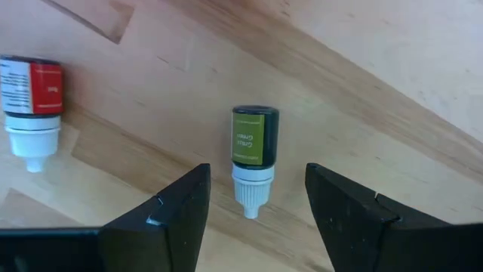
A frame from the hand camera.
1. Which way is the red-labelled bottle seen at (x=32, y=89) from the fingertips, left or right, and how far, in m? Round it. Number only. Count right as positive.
-0.09
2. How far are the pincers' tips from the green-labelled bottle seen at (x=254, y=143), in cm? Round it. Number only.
2
